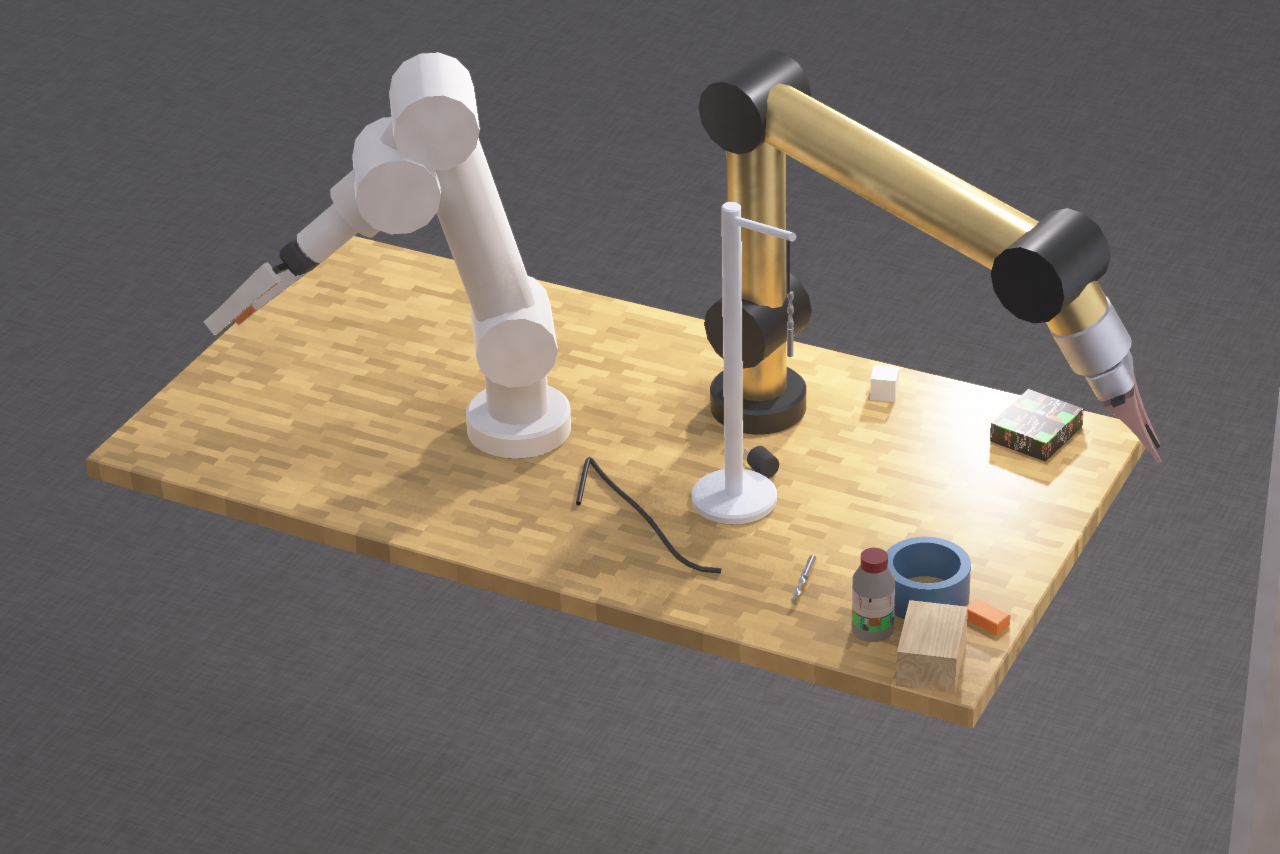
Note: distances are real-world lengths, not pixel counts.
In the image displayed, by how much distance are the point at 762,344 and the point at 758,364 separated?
5.6cm

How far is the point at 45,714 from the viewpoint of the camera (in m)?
4.719

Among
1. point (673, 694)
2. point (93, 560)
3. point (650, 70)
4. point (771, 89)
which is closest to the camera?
point (771, 89)

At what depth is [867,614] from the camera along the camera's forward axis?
11.131 feet

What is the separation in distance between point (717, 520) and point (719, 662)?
1209mm

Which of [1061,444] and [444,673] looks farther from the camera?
[444,673]

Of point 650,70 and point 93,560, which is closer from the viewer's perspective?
point 93,560

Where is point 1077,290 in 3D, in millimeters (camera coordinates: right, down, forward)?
(465, -145, 3273)

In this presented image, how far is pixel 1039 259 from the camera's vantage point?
10.644 ft

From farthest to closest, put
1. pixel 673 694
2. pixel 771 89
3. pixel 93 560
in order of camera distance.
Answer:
pixel 93 560
pixel 673 694
pixel 771 89

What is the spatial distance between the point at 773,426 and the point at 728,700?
1.046 m

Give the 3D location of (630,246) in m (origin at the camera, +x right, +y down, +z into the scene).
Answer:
(-0.018, -0.341, 5.824)

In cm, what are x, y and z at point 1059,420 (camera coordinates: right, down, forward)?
(50.6, -0.8, 371.4)

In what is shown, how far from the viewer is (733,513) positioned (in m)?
3.597

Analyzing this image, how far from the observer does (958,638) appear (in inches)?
131.42

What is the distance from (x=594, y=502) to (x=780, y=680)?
3.830ft

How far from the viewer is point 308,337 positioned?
3.963 m

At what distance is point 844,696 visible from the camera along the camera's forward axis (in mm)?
4706

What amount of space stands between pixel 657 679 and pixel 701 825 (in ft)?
1.126

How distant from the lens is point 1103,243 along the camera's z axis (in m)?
3.298

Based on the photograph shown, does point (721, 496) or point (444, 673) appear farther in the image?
point (444, 673)

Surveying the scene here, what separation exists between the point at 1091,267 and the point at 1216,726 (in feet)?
5.007

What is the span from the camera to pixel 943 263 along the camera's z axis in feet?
18.846
